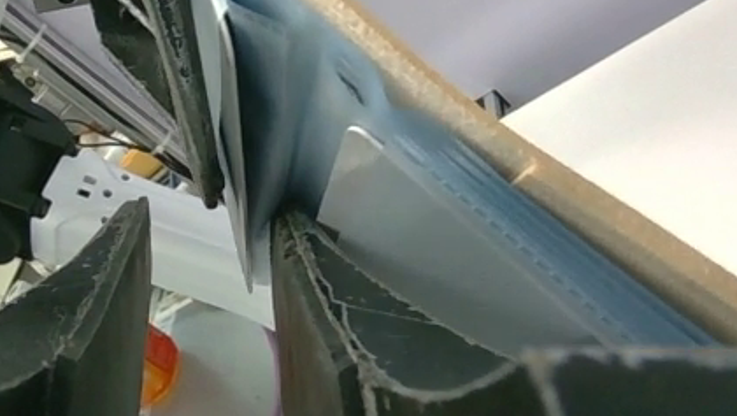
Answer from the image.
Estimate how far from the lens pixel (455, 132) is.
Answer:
roughly 0.099 m
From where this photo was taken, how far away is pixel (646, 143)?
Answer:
roughly 0.600 m
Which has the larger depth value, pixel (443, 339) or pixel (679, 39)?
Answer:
pixel (679, 39)
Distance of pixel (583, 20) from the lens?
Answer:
roughly 0.710 m
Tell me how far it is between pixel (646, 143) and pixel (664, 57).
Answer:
roughly 0.084 m
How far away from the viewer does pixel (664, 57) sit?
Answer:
roughly 0.636 m
